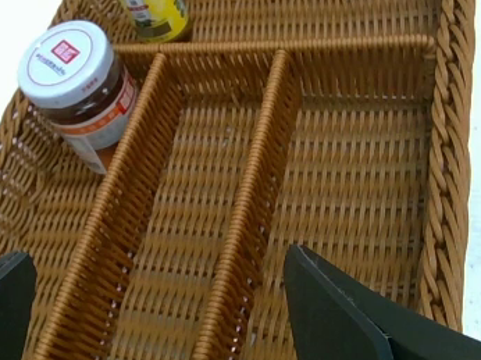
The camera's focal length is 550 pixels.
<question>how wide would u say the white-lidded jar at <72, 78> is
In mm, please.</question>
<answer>57 mm.</answer>
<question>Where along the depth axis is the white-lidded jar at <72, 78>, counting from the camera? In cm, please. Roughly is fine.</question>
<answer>32 cm.</answer>
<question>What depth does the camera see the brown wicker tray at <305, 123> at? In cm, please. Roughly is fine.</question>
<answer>36 cm.</answer>
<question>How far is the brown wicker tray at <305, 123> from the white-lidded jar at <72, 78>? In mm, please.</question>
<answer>154 mm.</answer>
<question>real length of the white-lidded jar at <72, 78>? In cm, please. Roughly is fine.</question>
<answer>8 cm.</answer>
